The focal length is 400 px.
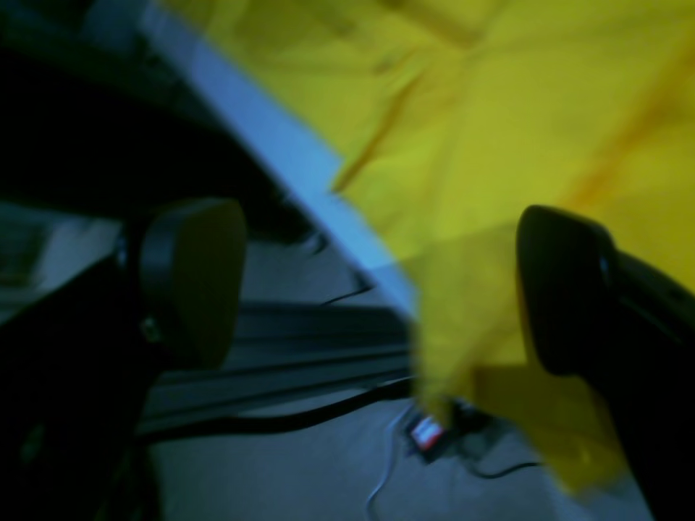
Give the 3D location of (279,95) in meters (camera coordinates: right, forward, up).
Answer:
(-0.049, 0.297, 0.121)

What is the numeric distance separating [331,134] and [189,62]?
237 millimetres

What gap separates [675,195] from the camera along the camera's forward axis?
13.8 centimetres

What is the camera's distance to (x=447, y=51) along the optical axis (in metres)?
0.207

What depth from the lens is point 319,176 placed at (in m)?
0.264

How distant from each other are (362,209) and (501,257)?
88 millimetres

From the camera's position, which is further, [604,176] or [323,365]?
[323,365]

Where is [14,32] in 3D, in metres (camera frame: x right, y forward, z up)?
(-0.609, 0.766, 0.418)

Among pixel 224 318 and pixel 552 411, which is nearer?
pixel 224 318

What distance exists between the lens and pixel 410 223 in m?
0.211

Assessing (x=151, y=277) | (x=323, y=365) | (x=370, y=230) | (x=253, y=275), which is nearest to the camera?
(x=151, y=277)

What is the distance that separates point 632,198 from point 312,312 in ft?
0.751

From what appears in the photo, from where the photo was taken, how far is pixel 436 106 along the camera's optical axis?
207 millimetres

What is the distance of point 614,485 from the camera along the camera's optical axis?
140 millimetres

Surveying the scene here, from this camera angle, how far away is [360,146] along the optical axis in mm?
231

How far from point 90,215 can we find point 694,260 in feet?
3.562

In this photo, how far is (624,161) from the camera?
0.150 meters

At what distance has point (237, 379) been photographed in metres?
0.273

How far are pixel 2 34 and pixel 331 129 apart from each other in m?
0.858

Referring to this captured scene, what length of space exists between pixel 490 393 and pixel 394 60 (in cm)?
18.8

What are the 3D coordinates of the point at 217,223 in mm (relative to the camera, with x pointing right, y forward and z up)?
(-27, 84, 8)

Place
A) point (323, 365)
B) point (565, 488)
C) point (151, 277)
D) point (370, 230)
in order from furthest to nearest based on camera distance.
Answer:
point (323, 365) → point (370, 230) → point (565, 488) → point (151, 277)

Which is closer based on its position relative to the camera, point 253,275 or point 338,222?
point 338,222
